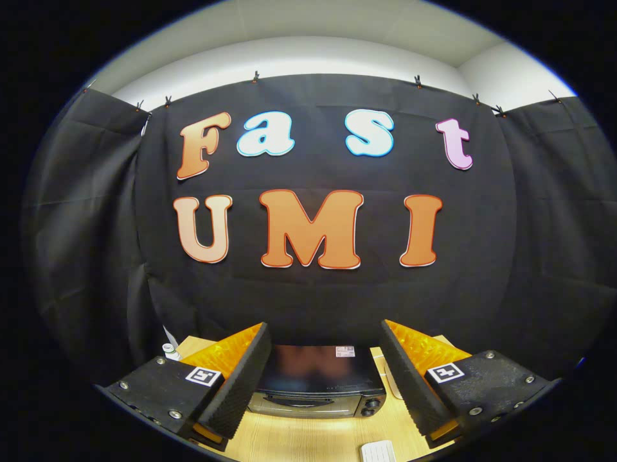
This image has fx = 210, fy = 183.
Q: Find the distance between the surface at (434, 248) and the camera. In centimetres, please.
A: Roughly 71.4 centimeters.
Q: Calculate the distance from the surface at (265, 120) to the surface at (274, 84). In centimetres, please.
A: approx 25.8 centimeters
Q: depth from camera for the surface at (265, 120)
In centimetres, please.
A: 74.7 centimeters or so.
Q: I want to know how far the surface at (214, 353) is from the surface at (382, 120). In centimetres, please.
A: About 93.1 centimeters, straight-line.
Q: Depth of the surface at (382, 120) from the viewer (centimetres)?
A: Roughly 71.2 centimeters.
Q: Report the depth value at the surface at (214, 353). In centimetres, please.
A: 8.9 centimeters from the camera.
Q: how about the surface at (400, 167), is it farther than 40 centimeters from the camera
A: yes
